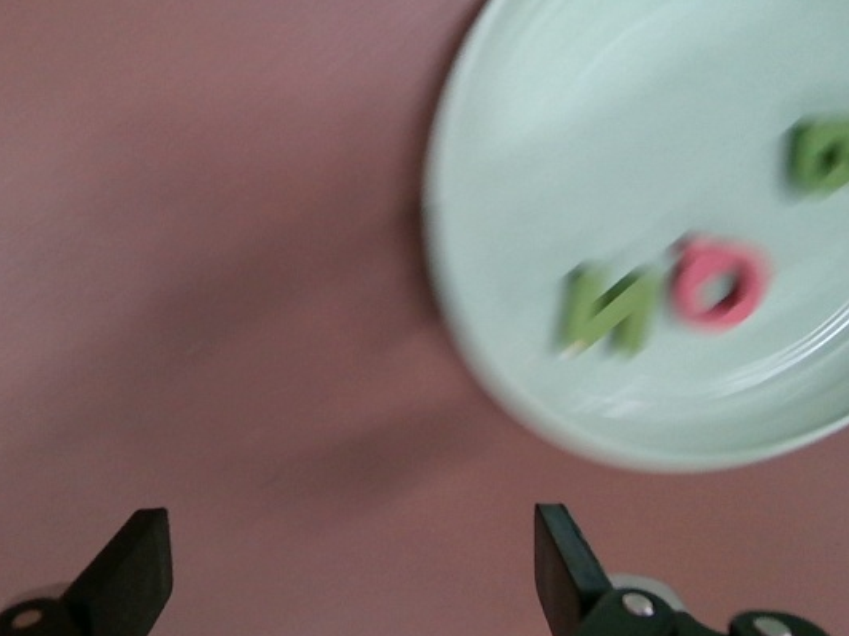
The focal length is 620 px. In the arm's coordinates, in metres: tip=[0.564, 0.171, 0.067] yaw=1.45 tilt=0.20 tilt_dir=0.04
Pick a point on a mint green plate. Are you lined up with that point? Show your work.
Mint green plate: pixel (639, 70)
Going straight down, the gripper lands at: (355, 394)
Gap right in the picture ≈ 0.094 m
Gap up in the picture ≈ 0.113 m
Picture right, in the arm's axes = (cos(yaw), sin(yaw)) = (cos(1.45), sin(1.45)) = (0.121, 0.993)
Picture up, in the arm's axes = (-sin(yaw), cos(yaw)) = (-0.993, 0.121)
Move = gap right × picture right + gap up × picture up = 0.094 × (0.121, 0.993) + 0.113 × (-0.993, 0.121) = (-0.101, 0.107) m
New position = tip + move = (0.564, 0.171) + (-0.101, 0.107) = (0.463, 0.278) m
Distance to move = √((-0.101)² + 0.107²) = 0.147 m
Lined up (within 0.02 m)? 0.147 ≥ 0.02, so no
